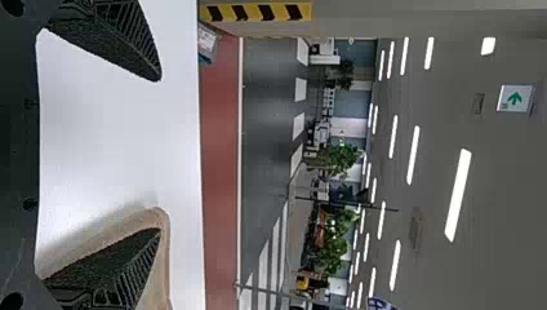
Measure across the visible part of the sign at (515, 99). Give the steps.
Actual span ≈ 23.4 cm
Edge pixels: (515, 84), (515, 111)
Apparent span = 111 - 84 = 27 px
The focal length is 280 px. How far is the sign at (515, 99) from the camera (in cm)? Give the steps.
Distance from the camera = focal length * actual span / apparent span = 280 * 23.4 / 27 = 242.7 cm
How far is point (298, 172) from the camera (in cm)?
780.7
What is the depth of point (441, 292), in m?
3.946
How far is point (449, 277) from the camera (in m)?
3.750
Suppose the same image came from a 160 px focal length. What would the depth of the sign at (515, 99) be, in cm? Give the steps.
Distance from the camera = focal length * actual span / apparent span = 160 * 23.4 / 27 = 138.7 cm
